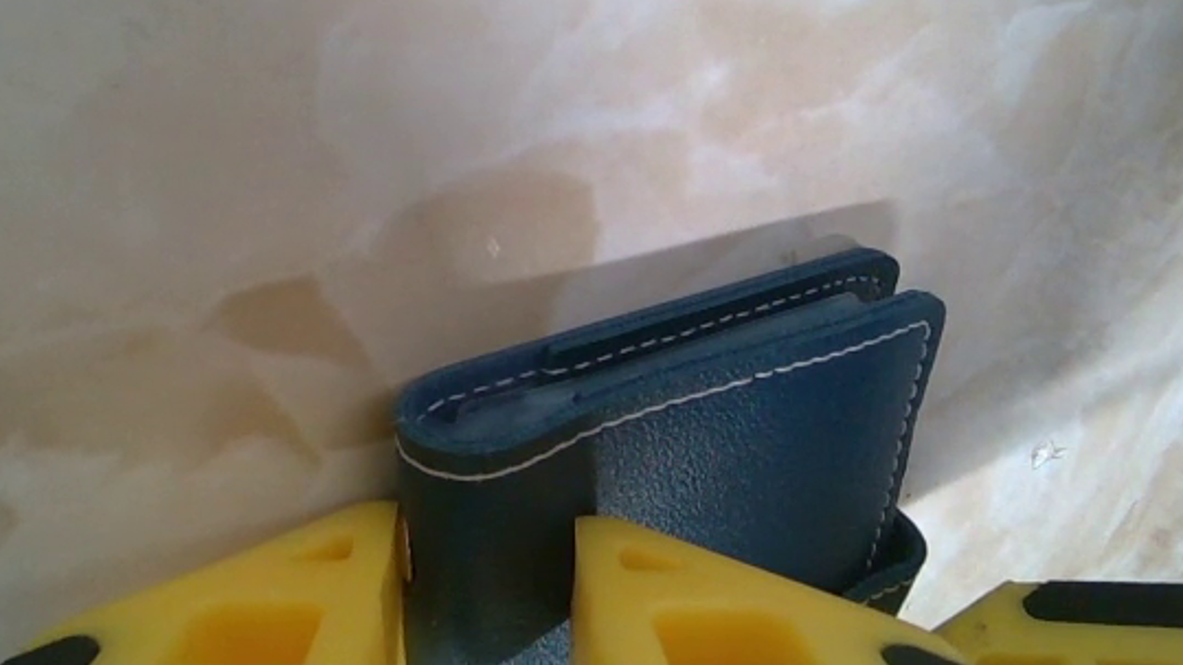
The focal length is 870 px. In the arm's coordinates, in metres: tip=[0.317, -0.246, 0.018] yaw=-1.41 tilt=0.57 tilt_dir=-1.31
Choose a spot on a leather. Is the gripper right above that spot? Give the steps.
Leather: at (738, 418)
Where the gripper would land: (489, 553)
Error right in the picture ≈ 0.027 m
Error up in the picture ≈ 0.013 m
Picture right, in the arm's axes = (cos(yaw), sin(yaw)) = (cos(-1.41), sin(-1.41)) = (0.160, -0.987)
Picture up, in the arm's axes = (-sin(yaw), cos(yaw)) = (0.987, 0.160)
Move = error right * picture right + error up * picture up = 0.027 * (0.160, -0.987) + 0.013 * (0.987, 0.160) = (0.017, -0.025) m
New position = tip + move = (0.317, -0.246) + (0.017, -0.025) = (0.334, -0.271) m
Distance to move = sqrt(0.017^2 + (-0.025)^2) = 0.030 m
Lined up (within 0.02 m)? 0.030 >= 0.02, so no
